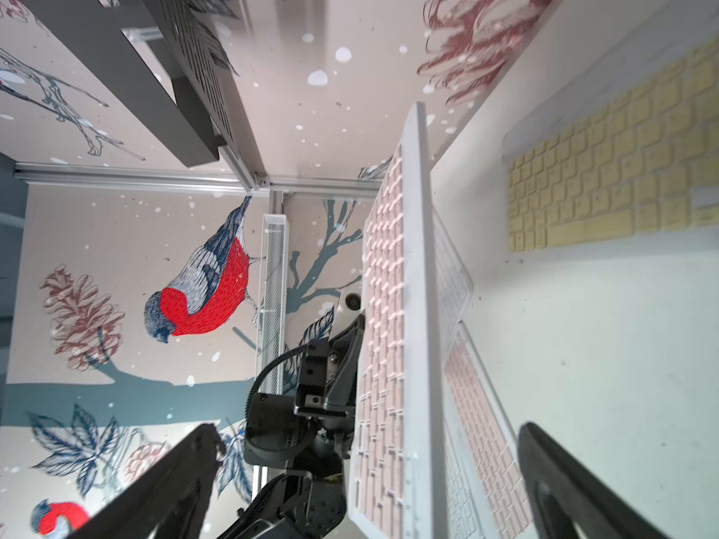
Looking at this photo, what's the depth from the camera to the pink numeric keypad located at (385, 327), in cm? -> 18.7
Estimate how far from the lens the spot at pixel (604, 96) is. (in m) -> 0.229
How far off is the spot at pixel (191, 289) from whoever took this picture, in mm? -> 765
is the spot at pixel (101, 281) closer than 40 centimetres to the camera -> no
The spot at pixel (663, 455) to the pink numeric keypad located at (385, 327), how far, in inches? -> 7.7
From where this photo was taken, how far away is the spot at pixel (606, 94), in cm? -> 22.7
